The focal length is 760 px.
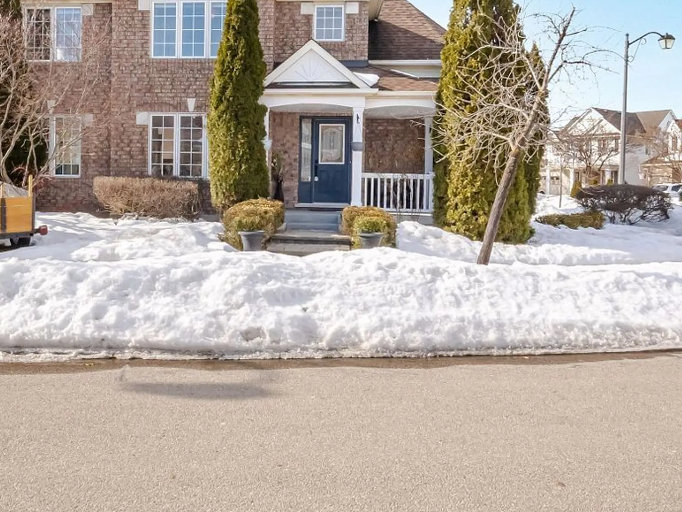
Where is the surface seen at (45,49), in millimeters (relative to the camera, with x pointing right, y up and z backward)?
(-7966, 5546, -19190)

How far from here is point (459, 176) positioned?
1605 centimetres

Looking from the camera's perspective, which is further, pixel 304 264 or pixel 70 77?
pixel 70 77

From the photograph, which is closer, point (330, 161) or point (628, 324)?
point (628, 324)

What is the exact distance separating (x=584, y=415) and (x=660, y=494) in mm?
1451

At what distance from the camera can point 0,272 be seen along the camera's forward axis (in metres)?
8.32

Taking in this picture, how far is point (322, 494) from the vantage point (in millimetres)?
4486

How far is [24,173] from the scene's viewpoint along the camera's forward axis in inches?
697

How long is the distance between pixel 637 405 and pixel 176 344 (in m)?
4.11

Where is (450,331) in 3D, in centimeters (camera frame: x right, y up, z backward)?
(110, -75, -838)

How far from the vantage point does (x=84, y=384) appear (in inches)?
253

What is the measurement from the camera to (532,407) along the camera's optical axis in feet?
20.9

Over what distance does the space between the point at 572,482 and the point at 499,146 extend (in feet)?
36.7

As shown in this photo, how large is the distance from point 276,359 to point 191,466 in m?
2.81

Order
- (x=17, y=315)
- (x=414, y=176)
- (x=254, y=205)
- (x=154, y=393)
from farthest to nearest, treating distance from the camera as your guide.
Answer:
(x=414, y=176) > (x=254, y=205) > (x=17, y=315) > (x=154, y=393)

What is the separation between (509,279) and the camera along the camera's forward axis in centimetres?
961

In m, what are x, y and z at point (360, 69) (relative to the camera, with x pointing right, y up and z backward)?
(0.47, 4.87, -19.49)

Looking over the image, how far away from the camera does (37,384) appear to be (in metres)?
6.34

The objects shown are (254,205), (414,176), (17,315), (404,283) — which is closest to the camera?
(17,315)

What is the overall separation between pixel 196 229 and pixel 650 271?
8220mm

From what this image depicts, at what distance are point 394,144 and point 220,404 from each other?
50.7 feet

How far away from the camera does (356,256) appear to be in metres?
10.4

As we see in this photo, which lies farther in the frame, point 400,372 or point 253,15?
point 253,15
